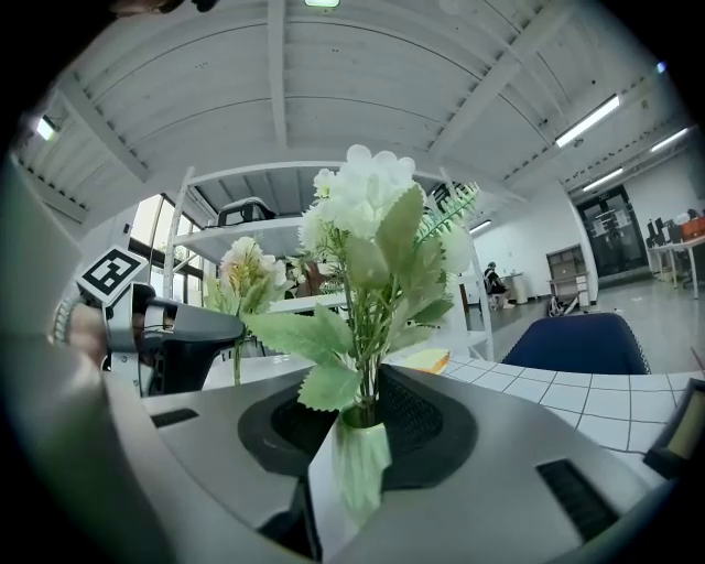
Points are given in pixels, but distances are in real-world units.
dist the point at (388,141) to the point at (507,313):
397.9 centimetres
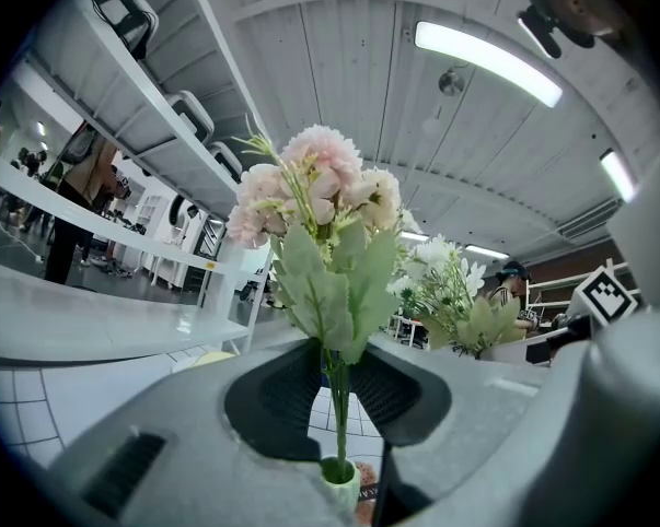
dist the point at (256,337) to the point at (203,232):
260.9 centimetres
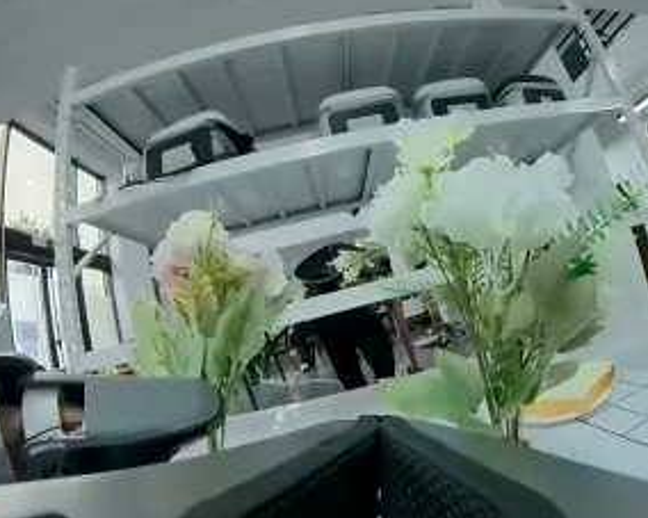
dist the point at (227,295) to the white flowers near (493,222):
18.4 centimetres
